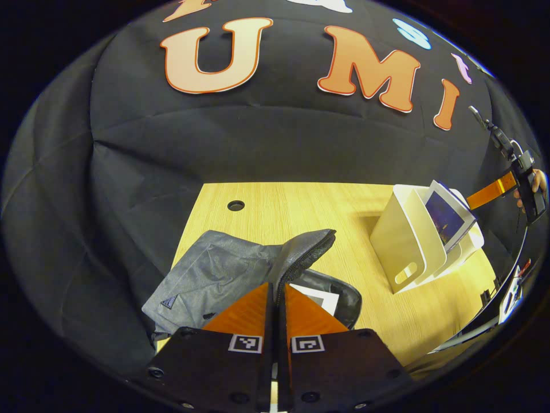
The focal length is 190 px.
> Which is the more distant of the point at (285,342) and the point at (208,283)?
The point at (208,283).
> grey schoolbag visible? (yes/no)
Yes.
